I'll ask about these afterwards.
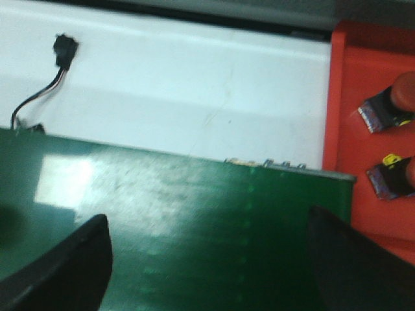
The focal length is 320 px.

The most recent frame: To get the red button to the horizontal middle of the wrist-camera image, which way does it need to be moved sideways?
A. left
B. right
A

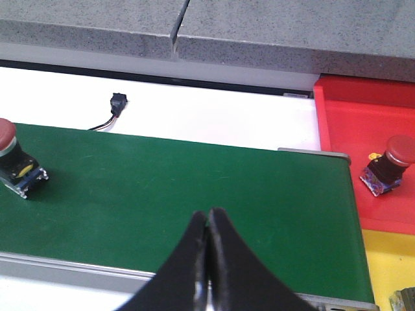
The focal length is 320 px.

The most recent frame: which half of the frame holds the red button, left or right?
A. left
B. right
B

